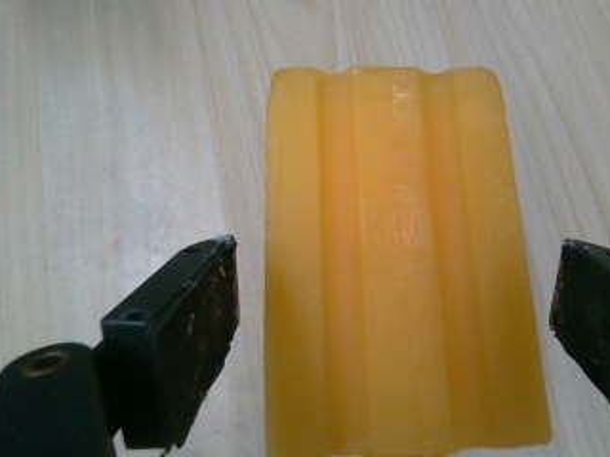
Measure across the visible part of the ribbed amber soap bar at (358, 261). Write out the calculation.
Physical size ≈ 7.0 cm
Endpoints: (267, 263), (524, 259)
Apparent size = sqrt((524 - 267)^2 + (263 - 259)^2) = 257 px
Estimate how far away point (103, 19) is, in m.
0.22
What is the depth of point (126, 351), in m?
0.06
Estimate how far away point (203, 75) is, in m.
0.22
